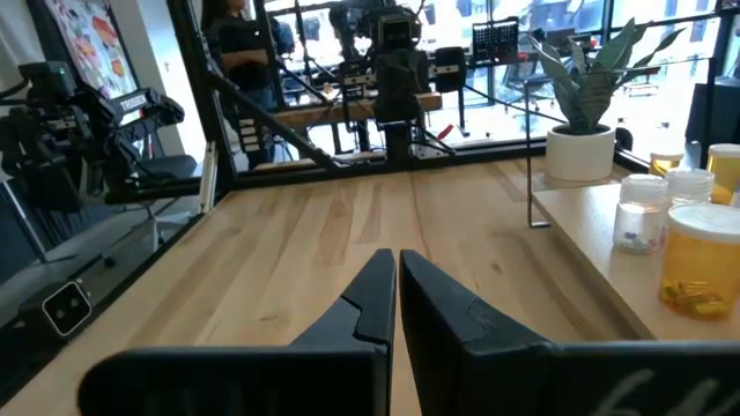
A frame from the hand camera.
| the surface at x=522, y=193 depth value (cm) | 59.7 |
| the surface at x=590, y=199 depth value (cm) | 44.4 |
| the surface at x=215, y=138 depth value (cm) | 75.6 |
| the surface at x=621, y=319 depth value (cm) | 33.1 |
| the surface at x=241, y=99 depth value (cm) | 76.7 |
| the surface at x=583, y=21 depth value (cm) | 317.6 |
